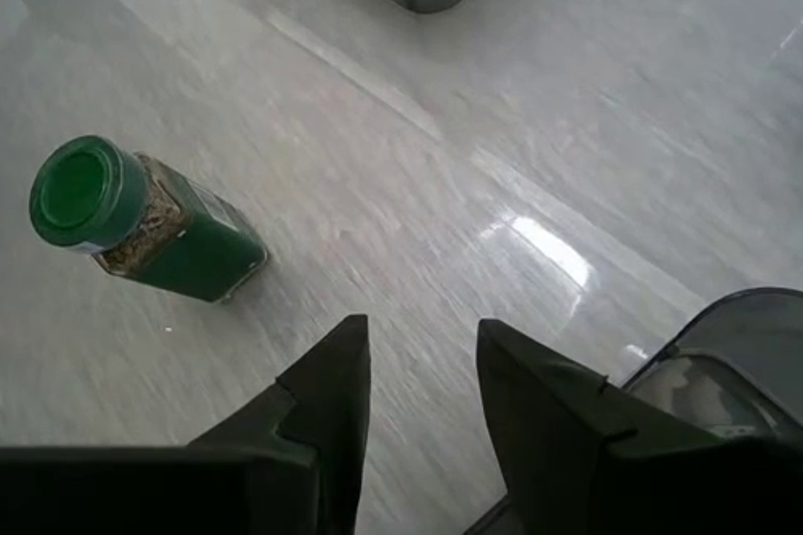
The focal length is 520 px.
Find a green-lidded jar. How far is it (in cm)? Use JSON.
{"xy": [119, 208], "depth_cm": 19.3}
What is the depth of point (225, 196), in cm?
30.6
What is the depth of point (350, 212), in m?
0.28
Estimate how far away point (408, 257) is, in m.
0.26
